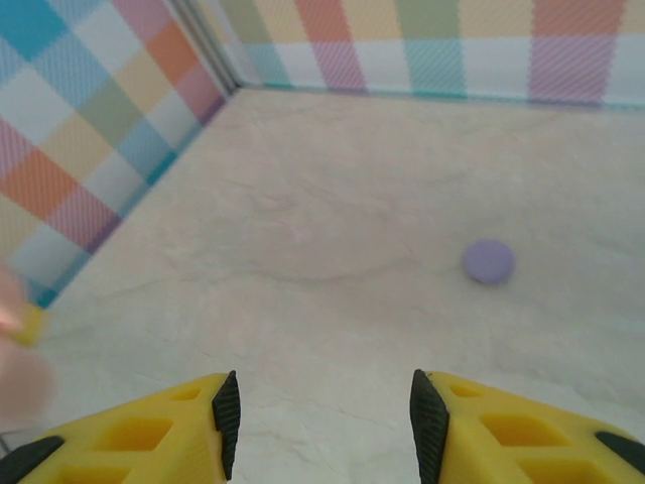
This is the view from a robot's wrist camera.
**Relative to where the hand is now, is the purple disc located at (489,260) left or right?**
Right

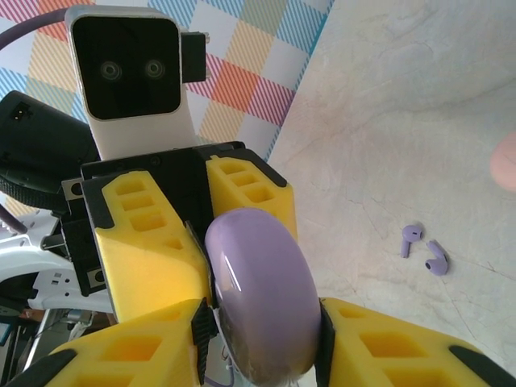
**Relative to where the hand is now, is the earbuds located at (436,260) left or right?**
Right

